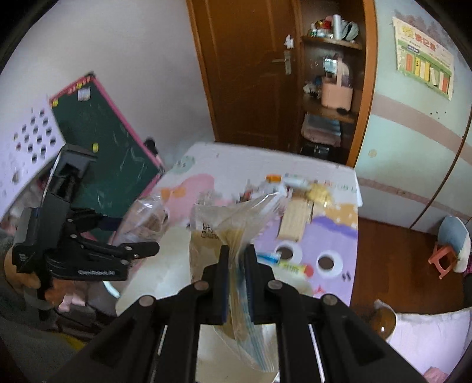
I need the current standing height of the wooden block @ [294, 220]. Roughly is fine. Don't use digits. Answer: two centimetres
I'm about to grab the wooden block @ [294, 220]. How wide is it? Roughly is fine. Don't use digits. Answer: six centimetres
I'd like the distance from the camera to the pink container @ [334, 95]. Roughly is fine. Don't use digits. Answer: seventy-five centimetres
